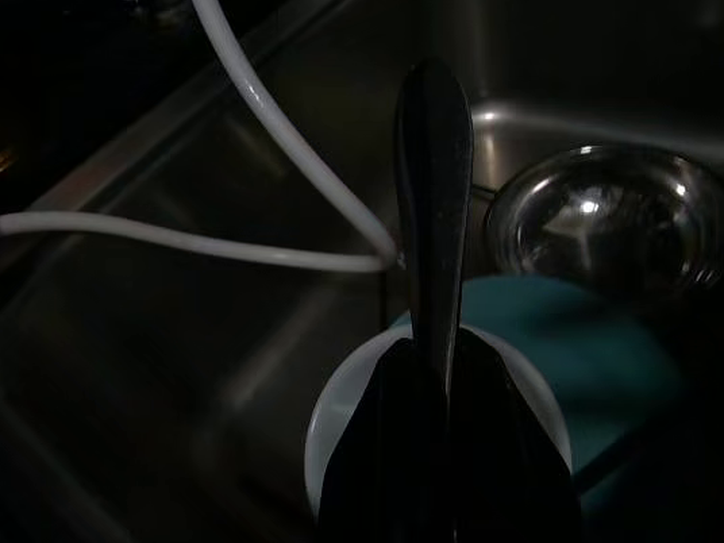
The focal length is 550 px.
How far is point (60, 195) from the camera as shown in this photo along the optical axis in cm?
31.2

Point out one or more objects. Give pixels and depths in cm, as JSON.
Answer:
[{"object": "sink drain", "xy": [617, 223], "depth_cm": 39.3}, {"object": "metal utensil", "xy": [435, 172], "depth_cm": 10.2}]

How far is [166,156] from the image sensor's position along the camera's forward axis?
0.320 m

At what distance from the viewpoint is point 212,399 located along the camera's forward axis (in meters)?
0.392

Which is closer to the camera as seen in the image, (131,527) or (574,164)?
(131,527)

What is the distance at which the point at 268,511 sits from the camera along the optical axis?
366mm

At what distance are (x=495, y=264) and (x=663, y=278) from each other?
116 mm

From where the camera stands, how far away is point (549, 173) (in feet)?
1.348

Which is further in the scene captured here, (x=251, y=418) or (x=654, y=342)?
(x=251, y=418)

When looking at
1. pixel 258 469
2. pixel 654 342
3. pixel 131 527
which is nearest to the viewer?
pixel 131 527

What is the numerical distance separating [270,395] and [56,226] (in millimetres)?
193

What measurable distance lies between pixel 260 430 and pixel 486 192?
0.271 metres

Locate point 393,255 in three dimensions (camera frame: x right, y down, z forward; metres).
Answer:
(0.016, -0.007, 0.268)

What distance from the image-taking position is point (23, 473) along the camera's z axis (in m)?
0.225

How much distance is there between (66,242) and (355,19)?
9.22 inches

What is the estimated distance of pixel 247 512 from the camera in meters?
0.365

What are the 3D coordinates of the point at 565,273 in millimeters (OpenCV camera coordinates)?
(147, 1, 391)

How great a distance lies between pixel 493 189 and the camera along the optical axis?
0.476 metres
